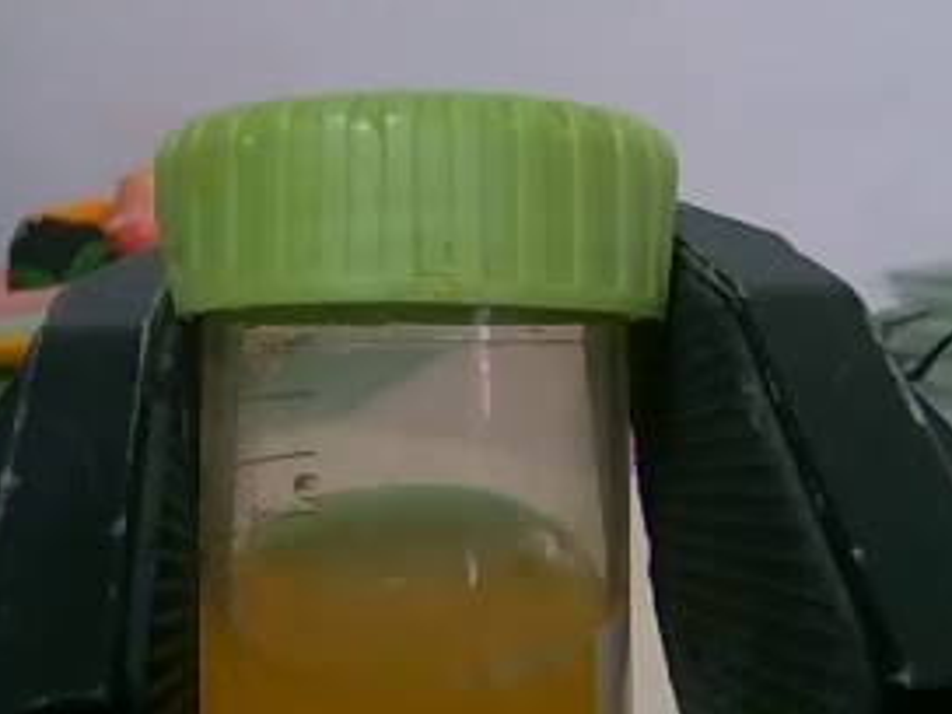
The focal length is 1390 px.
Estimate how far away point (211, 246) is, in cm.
8.2
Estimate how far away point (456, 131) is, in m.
0.08
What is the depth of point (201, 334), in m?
0.09
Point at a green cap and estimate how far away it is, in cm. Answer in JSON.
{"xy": [470, 201], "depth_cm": 7.6}
